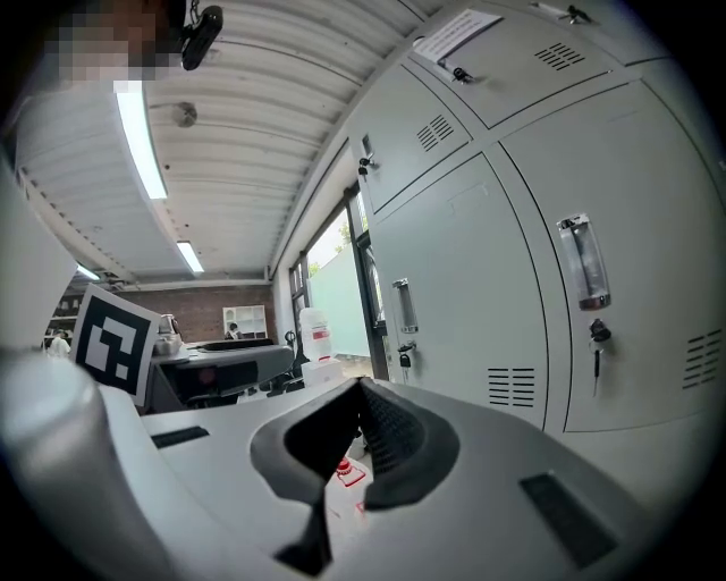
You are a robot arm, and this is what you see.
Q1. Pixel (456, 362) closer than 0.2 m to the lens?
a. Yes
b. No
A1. b.

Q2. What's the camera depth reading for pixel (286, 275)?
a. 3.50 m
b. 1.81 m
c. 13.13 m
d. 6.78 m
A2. a.

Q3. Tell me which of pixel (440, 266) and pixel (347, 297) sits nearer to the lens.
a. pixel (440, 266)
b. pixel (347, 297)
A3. a.

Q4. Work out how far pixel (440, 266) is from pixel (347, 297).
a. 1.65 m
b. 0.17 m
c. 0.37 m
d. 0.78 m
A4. a.

